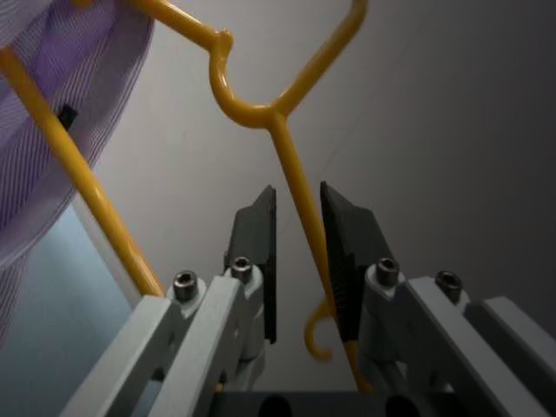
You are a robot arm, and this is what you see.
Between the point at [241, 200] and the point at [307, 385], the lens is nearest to the point at [307, 385].
